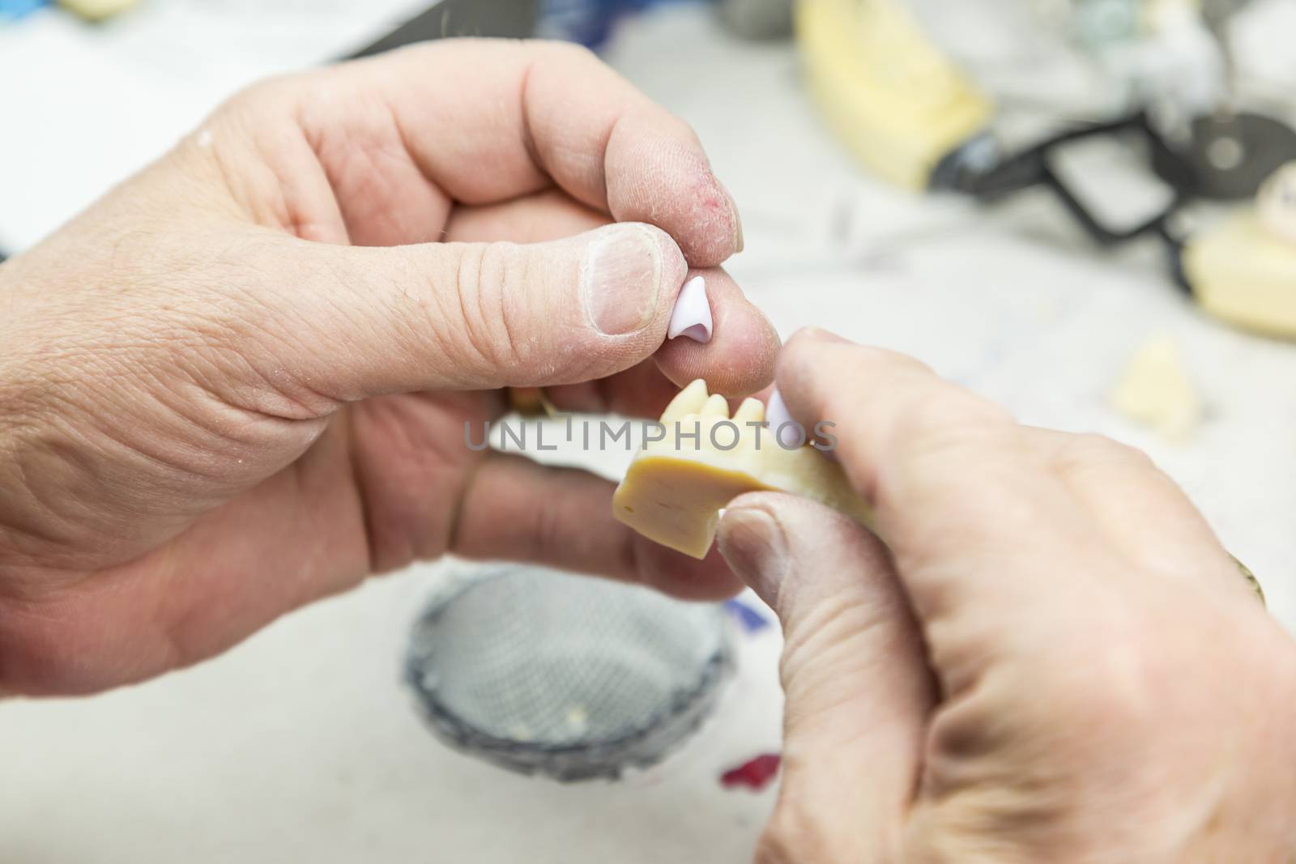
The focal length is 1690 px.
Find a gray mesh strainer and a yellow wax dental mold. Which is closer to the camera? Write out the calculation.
Gray mesh strainer: at (564, 671), depth: about 37.9 cm
Yellow wax dental mold: at (718, 472), depth: about 28.8 cm
Comparison: 28.8 < 37.9
Closer to the camera: yellow wax dental mold
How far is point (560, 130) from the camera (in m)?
0.346
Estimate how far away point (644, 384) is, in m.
0.365
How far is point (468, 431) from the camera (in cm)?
38.9
